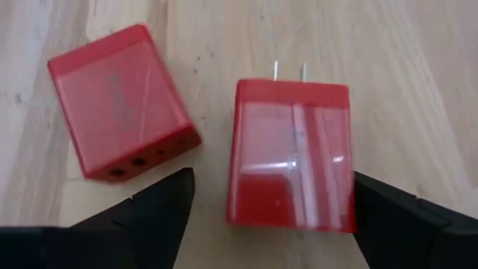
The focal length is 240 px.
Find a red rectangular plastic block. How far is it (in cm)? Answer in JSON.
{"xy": [131, 128], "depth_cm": 8.8}
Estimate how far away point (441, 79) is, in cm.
12.1
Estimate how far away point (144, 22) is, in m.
0.13
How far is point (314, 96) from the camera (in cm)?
8.4
